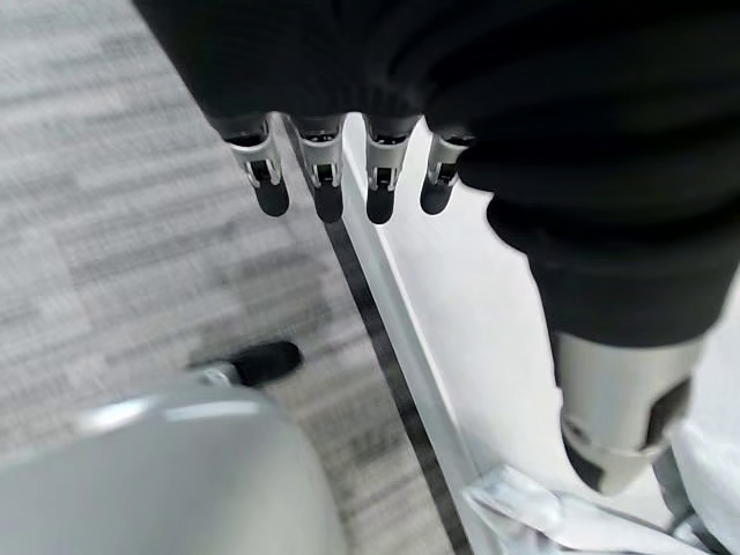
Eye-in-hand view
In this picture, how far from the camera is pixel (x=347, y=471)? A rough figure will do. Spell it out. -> Sixty-three centimetres.
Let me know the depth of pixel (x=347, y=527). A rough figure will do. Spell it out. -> Sixty-two centimetres.
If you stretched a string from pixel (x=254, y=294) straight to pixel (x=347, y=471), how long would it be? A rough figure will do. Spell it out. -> Thirty-four centimetres.
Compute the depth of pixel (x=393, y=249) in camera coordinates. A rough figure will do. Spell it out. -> Forty-three centimetres.
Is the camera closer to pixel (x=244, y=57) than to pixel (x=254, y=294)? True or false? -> True.
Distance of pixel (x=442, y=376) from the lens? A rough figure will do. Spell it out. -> Forty-two centimetres.
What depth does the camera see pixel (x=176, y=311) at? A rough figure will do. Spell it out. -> Fifty-seven centimetres.
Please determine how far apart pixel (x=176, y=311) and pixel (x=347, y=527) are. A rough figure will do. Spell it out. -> Forty-six centimetres.
